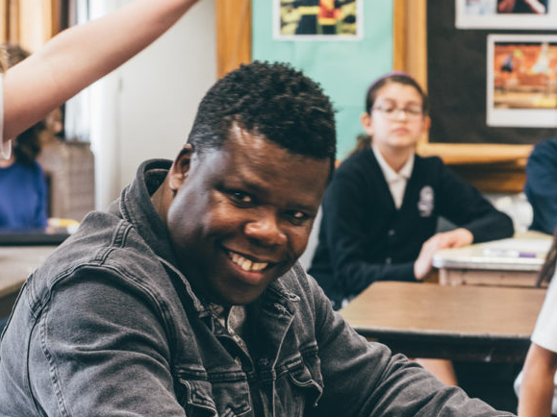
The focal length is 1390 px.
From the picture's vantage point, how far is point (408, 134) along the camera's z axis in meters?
4.90

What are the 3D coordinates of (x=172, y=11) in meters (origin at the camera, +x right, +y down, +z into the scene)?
(-0.16, -0.31, 2.23)

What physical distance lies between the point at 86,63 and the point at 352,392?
2.50ft

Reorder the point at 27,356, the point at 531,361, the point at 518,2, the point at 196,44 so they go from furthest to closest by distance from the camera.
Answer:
the point at 196,44
the point at 518,2
the point at 531,361
the point at 27,356

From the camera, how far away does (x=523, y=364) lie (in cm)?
324

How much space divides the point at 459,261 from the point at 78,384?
2.95 m

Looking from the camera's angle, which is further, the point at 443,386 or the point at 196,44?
the point at 196,44

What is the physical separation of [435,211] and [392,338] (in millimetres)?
1885

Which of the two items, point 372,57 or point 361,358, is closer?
point 361,358

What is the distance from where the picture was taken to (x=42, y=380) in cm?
156

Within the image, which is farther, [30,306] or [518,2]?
[518,2]

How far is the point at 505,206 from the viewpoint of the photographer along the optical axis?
18.7 ft

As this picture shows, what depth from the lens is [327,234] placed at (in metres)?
4.82

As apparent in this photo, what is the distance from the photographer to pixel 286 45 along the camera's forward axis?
5678 millimetres

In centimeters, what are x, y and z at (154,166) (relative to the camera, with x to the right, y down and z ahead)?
(-16, -5, 180)

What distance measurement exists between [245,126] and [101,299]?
0.89 feet

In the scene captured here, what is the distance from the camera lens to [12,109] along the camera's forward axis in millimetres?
2419

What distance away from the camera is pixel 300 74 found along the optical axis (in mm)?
1767

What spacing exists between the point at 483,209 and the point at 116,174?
4.02 m

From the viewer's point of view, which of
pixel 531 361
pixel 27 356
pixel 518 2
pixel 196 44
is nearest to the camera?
pixel 27 356

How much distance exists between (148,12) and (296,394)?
0.73 meters

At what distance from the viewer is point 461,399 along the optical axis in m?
1.96

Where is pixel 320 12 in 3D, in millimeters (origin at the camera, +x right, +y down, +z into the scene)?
(172, -779, 5620)
